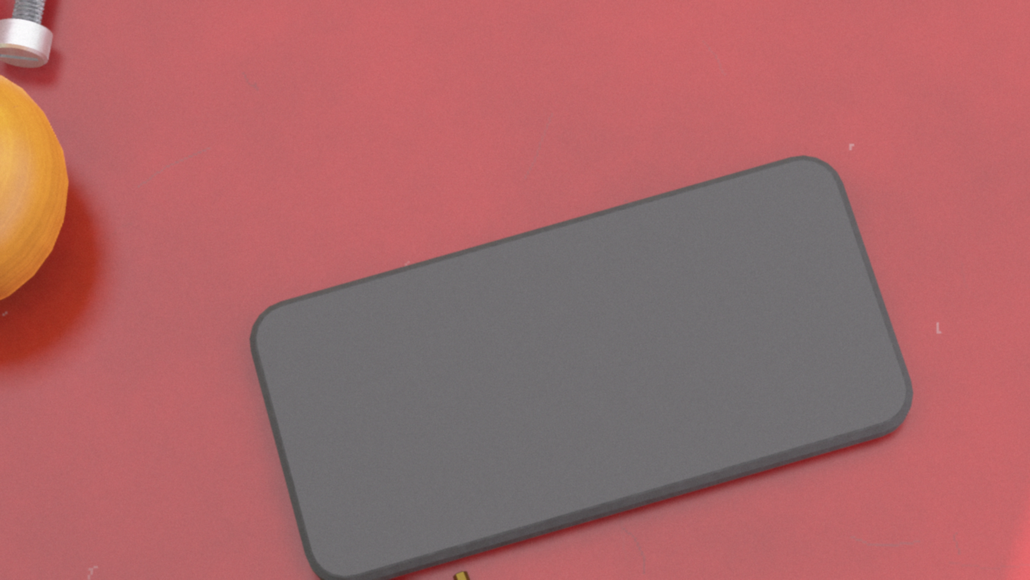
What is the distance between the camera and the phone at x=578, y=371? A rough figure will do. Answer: Approximately 0.68 m
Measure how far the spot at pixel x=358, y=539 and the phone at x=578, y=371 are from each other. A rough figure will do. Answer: Approximately 0.07 m
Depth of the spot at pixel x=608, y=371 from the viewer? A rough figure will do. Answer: Approximately 0.68 m
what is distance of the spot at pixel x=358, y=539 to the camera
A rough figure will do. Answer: Approximately 0.67 m
